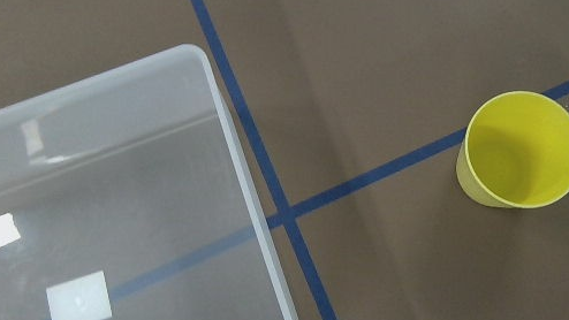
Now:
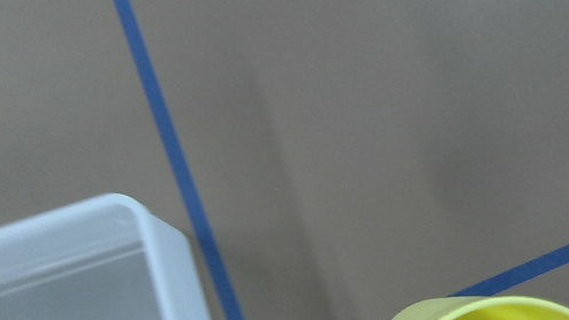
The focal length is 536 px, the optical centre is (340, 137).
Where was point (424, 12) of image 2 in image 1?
out of view
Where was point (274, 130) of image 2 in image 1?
[291, 33]
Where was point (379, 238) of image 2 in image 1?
[373, 108]
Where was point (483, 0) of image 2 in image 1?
out of view
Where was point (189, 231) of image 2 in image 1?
[231, 107]
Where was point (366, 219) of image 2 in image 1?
[363, 94]
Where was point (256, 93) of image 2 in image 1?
[276, 8]
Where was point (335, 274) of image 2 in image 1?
[341, 134]
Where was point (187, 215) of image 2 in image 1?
[228, 97]
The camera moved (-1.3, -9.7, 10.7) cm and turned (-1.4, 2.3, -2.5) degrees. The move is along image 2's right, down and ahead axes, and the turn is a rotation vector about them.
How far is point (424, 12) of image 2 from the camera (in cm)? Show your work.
In image 1: out of view, so can't triangulate
Depth by eye ≈ 36.8 cm
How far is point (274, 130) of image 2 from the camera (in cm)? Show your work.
In image 1: (291, 33)
Lens distortion: small
With the camera's turn undone = (291, 33) rotated by (1.4, -2.3, 2.5) degrees = (274, 16)
Disparity in y = 16 − 130 = -114 px
Pixels from centre = 16 − 137 = -121 px
Depth = (focal length × move down − pixels from centre × move ahead) / disparity = (536 × (-9.7) − (-121) × 10.7) / (-114) = (-5199.2 − (-1294.7)) / (-114) = -3904.5 / (-114) = 34.2 cm
